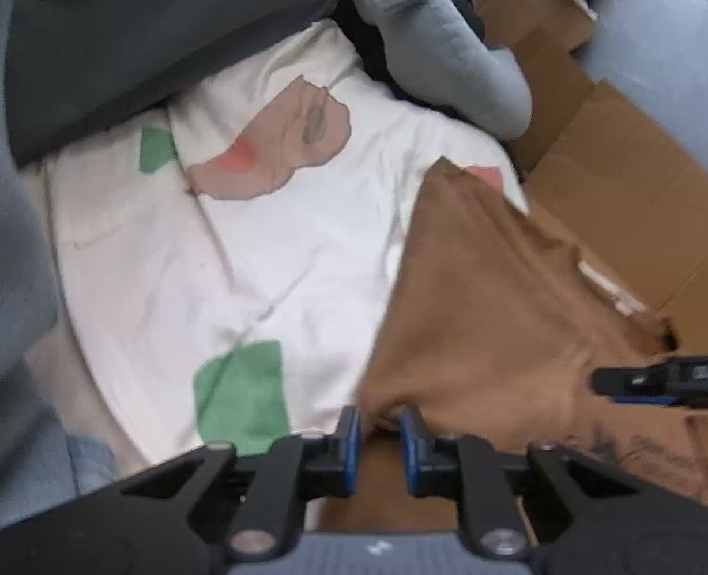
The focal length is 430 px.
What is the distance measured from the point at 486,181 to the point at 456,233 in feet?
0.239

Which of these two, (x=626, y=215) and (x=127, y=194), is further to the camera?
(x=626, y=215)

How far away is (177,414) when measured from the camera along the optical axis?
0.509ft

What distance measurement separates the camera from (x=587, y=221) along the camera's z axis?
55.8 centimetres

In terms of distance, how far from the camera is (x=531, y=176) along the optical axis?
0.587m

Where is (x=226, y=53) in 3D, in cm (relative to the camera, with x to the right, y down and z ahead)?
(-10.2, -18.4, 28.9)

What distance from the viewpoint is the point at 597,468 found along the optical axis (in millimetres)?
75

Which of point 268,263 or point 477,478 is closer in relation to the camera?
point 477,478

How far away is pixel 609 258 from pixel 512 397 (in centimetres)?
43.6

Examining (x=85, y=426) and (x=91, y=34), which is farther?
(x=91, y=34)

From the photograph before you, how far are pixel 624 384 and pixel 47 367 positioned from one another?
27.4cm

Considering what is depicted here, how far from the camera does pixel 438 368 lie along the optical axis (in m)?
0.230

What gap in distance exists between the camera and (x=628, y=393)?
0.593 feet

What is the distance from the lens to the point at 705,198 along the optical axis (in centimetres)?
43.1

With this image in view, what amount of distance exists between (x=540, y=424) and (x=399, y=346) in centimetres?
10.6

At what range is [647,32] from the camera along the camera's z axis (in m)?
0.406

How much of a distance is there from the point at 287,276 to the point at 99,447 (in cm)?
13.3

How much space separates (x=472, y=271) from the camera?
0.947 ft

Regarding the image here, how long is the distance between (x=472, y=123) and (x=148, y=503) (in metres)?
0.417

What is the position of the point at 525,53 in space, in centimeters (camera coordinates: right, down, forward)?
(23.0, -32.6, 48.9)

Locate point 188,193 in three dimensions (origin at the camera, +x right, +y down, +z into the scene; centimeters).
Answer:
(-10.5, -6.0, 25.0)

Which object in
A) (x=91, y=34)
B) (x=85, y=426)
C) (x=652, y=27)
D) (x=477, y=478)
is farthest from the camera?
(x=652, y=27)

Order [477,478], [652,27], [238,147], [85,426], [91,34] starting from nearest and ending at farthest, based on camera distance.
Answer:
[477,478] < [85,426] < [91,34] < [238,147] < [652,27]
